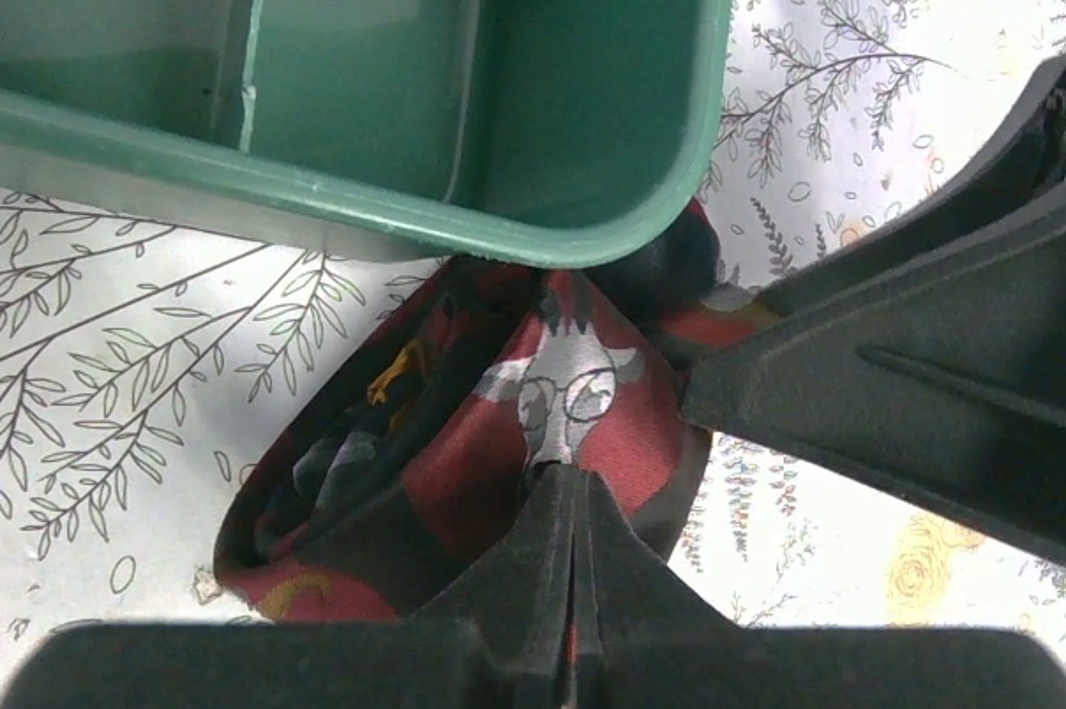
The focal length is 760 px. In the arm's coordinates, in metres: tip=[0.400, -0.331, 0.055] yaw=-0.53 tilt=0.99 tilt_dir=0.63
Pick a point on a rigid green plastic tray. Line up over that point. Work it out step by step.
Rigid green plastic tray: pixel (369, 106)
Spot straight below the gripper: (482, 462)
Offset right in the image ≈ -0.030 m
Offset up in the image ≈ 0.082 m
Image right, in the arm's axes = (cos(yaw), sin(yaw)) = (cos(-0.53), sin(-0.53)) = (0.863, -0.506)
Image up, in the arm's axes = (-sin(yaw), cos(yaw)) = (0.506, 0.863)
Move = offset right · image right + offset up · image up = -0.030 · (0.863, -0.506) + 0.082 · (0.506, 0.863) = (0.016, 0.086) m
Goal = tip + move = (0.400, -0.331) + (0.016, 0.086) = (0.416, -0.245) m
Length of the move = √(0.016² + 0.086²) = 0.087 m
Lined up to begin with (within 0.02 m)? 0.087 ≥ 0.02, so no
